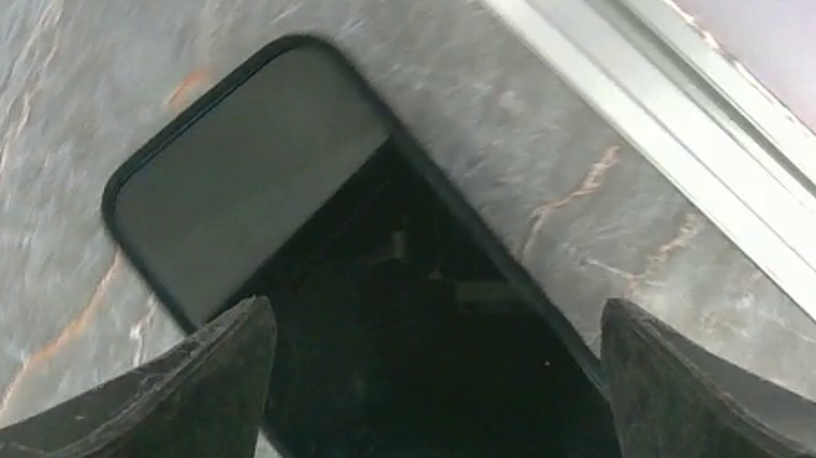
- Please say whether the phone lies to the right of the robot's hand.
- no
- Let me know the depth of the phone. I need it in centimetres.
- around 17.3 cm
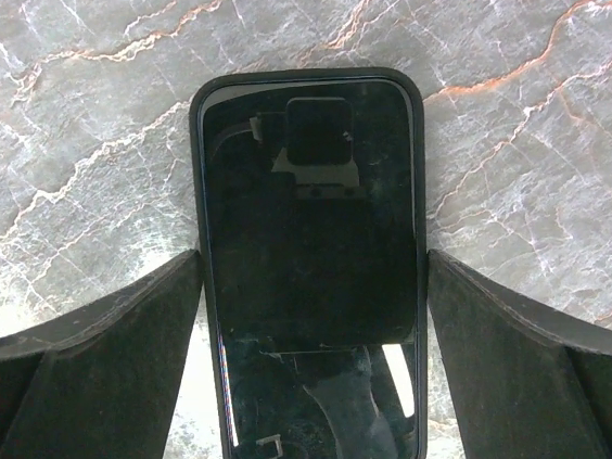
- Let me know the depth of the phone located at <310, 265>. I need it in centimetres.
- around 14.8 cm
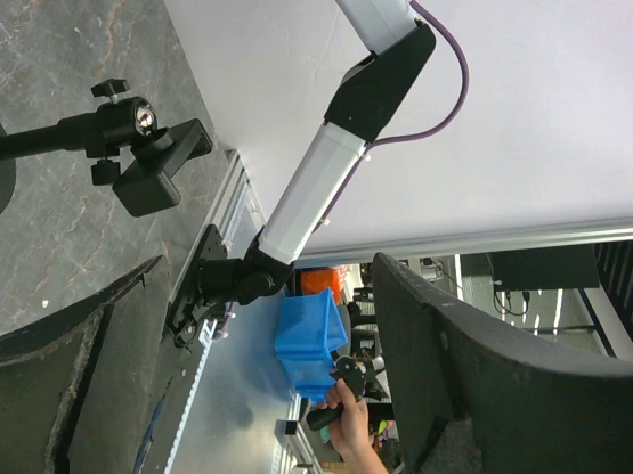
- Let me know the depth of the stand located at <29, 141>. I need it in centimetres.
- around 28.1 cm
